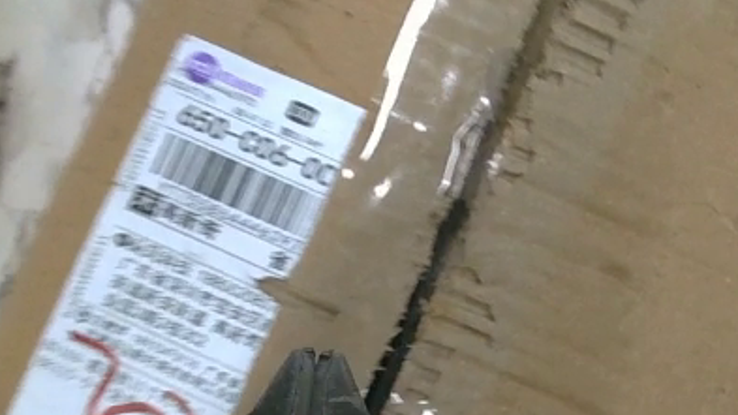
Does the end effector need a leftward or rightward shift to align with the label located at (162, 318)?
left

